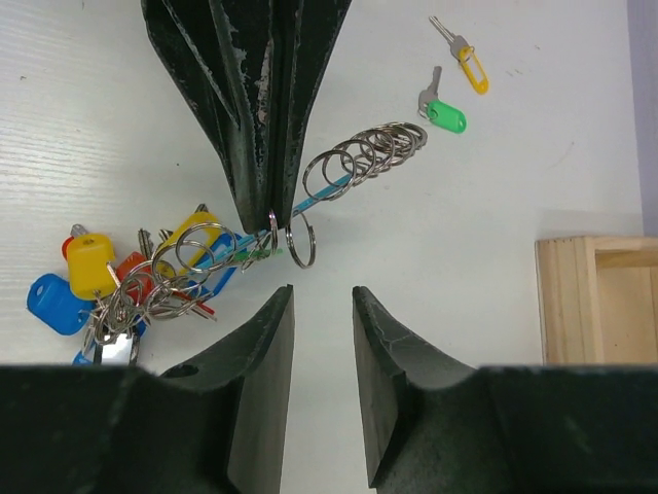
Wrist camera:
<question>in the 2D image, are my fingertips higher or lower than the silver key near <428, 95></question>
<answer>lower</answer>
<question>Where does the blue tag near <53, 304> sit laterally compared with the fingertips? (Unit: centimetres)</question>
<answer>left 14 centimetres</answer>
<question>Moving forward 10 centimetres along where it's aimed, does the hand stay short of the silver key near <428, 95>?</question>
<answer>yep</answer>
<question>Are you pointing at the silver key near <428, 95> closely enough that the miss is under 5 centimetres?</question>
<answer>nope</answer>
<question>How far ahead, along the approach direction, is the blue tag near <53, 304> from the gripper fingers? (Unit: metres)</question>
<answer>0.03 metres</answer>
